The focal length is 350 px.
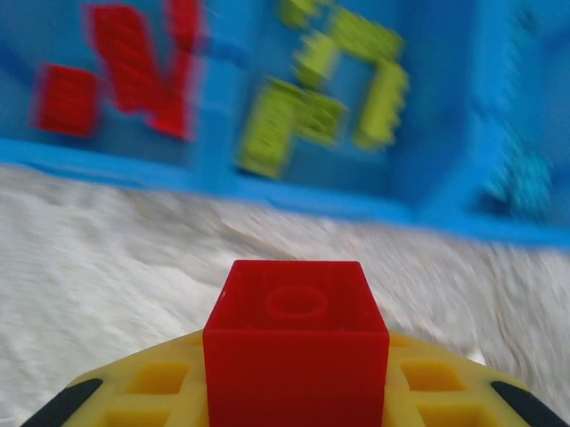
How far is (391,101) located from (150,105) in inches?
7.20

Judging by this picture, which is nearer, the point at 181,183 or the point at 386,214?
the point at 181,183

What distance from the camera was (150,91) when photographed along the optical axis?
0.812 ft

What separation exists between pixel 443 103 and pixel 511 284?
0.192 metres

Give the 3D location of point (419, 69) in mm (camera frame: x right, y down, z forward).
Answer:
(102, -112, 270)

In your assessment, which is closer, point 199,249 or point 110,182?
point 110,182

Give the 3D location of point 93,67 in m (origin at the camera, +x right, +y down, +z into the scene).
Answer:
(-0.154, -0.116, 0.272)

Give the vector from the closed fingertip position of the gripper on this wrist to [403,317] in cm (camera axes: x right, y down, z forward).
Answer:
(9.6, 5.3, 20.4)

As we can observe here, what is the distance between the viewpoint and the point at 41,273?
0.256 metres

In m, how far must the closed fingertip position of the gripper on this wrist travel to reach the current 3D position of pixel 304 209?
0.162

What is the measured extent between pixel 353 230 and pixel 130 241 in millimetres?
179

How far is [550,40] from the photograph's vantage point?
0.335 metres

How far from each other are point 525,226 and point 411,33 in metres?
0.181

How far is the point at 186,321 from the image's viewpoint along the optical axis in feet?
0.882

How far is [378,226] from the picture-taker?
0.987 ft

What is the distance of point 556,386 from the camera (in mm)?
313

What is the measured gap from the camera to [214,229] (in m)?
0.279

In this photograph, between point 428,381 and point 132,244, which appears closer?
point 428,381

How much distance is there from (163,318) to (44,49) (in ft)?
0.723

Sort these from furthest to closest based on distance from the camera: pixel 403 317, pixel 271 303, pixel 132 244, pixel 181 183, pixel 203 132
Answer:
pixel 403 317 > pixel 132 244 > pixel 181 183 > pixel 203 132 > pixel 271 303

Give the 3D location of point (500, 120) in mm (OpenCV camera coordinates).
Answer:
(122, -54, 200)

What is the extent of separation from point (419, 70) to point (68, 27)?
27.8 cm

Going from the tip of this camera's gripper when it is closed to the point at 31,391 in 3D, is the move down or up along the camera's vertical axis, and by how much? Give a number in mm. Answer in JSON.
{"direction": "down", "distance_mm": 92}

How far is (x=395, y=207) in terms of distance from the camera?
24.4 centimetres

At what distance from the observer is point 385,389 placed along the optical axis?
0.060m

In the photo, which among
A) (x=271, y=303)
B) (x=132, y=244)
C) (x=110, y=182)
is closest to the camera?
(x=271, y=303)

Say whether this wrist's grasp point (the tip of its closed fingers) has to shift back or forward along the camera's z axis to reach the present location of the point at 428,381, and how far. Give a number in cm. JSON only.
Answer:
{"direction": "back", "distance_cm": 2.9}
